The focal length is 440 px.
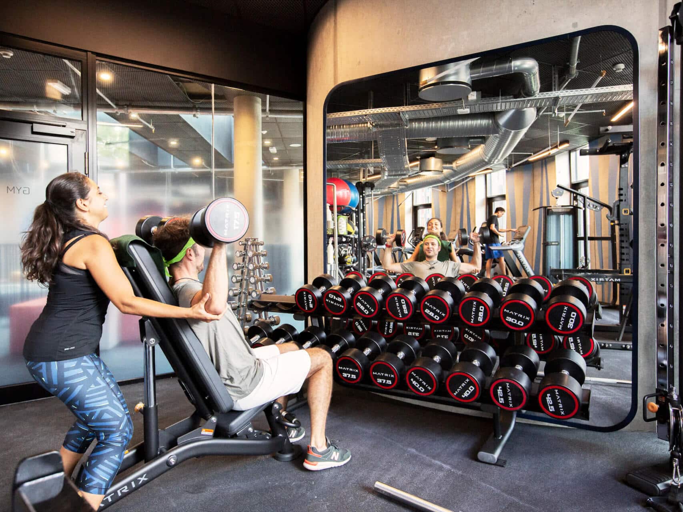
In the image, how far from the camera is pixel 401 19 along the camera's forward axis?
2838mm

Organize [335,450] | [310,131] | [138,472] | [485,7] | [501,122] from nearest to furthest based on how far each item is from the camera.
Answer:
[138,472]
[335,450]
[485,7]
[501,122]
[310,131]

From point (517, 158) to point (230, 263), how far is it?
259 centimetres

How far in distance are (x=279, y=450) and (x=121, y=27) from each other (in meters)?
2.95

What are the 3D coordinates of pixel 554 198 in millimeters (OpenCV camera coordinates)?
(1473, -397, 3073)

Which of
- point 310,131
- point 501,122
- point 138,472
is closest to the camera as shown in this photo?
point 138,472

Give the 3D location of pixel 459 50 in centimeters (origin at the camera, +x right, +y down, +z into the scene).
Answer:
(70, -122, 262)

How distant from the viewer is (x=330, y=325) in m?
3.20

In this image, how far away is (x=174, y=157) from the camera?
354cm

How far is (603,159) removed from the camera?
3464mm

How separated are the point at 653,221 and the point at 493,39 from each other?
129 cm

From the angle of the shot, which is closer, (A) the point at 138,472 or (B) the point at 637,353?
(A) the point at 138,472

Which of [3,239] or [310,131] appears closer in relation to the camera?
[3,239]

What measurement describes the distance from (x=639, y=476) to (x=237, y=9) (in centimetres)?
378

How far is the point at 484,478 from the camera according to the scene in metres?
1.91

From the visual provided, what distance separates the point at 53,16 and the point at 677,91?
3604 millimetres

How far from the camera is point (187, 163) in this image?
141 inches

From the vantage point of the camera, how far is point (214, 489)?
72.0 inches

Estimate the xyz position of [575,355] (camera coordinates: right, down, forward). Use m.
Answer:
(1.11, 0.47, 2.11)

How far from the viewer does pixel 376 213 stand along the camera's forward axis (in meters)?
3.61

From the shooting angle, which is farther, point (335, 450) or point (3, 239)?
point (3, 239)

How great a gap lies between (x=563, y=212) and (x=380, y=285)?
5.29 ft

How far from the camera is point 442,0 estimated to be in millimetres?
2657
